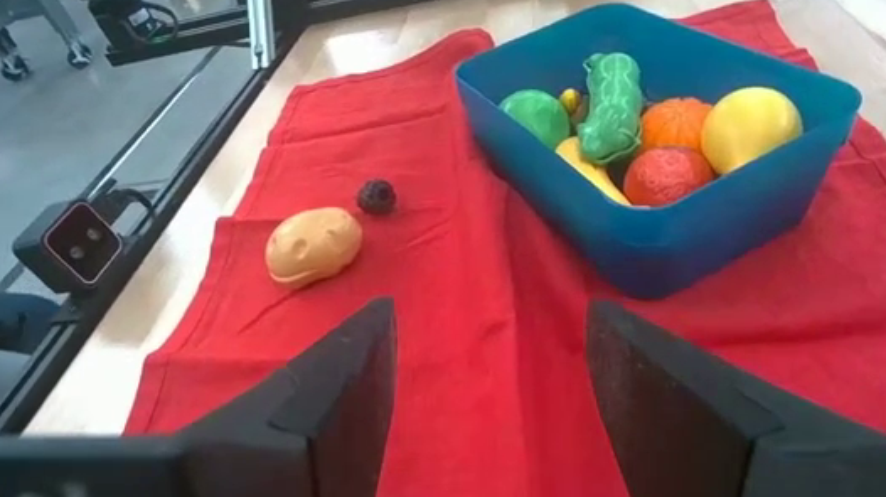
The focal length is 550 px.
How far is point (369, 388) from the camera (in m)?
0.079
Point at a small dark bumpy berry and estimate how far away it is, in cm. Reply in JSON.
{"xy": [378, 192], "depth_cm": 35.3}
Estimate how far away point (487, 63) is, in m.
0.349
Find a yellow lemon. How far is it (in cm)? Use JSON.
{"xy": [753, 122], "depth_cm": 25.1}
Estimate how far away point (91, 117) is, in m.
2.960
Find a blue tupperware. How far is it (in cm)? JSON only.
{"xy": [652, 248], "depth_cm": 22.9}
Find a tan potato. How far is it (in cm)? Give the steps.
Pixel: (315, 241)
Opposite edges: (267, 261), (361, 228)
Size in the image = √((361 − 267)² + (261 − 228)²) = 100 px
Physical size ≈ 5.6 cm
Depth = focal length × physical size ÷ size in the image = 550 × 5.6 ÷ 100 = 30.8 cm
